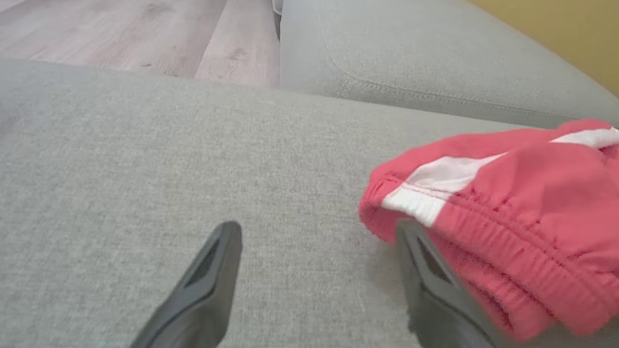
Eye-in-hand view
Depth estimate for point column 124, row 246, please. Approx. 15.4 centimeters
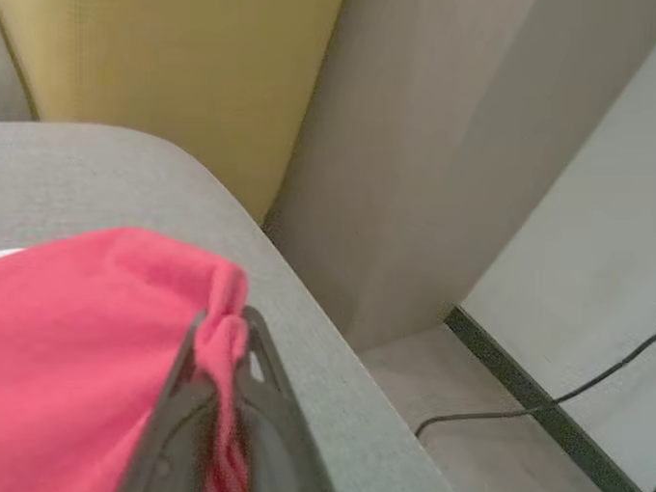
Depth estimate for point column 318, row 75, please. Approx. 57.4 centimeters
